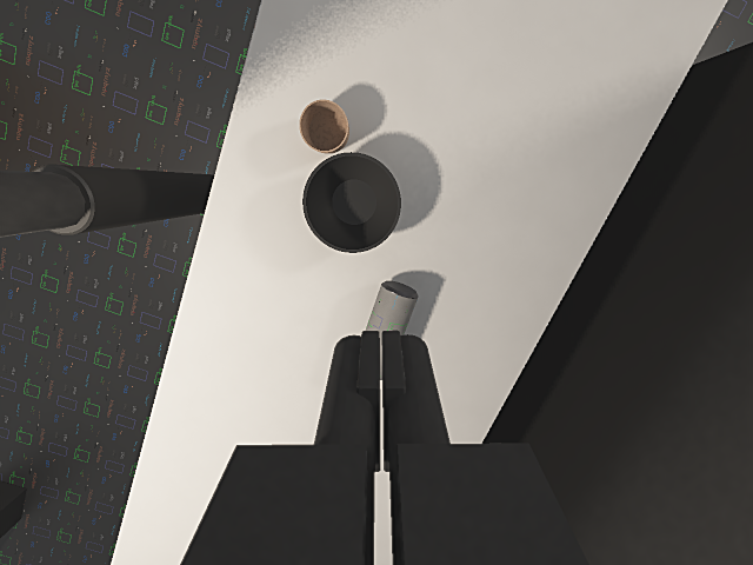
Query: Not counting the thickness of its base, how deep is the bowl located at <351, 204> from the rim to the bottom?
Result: 2.0 inches.
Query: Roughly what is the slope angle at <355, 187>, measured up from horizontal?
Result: 0 deg.
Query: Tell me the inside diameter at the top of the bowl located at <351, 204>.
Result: 4.3 inches.
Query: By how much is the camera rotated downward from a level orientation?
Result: 75 deg.
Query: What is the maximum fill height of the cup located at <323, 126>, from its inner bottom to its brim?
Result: 1.7 inches.
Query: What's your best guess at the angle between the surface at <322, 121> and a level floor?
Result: 0 deg.
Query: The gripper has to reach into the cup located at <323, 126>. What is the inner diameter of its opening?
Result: 2.1 inches.
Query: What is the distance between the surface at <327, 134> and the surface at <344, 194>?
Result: 3.0 inches.
